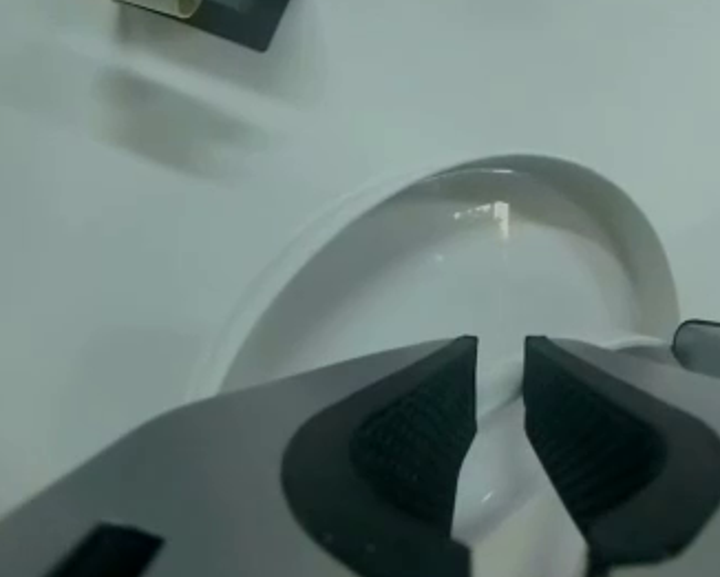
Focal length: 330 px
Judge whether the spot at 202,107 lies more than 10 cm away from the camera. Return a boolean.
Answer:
true
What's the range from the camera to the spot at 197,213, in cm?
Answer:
32 cm
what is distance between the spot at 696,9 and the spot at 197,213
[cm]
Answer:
89 cm
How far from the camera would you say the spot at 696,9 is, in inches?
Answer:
10 in
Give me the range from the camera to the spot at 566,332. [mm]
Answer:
201 mm
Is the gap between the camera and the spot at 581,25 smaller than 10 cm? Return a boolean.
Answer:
false
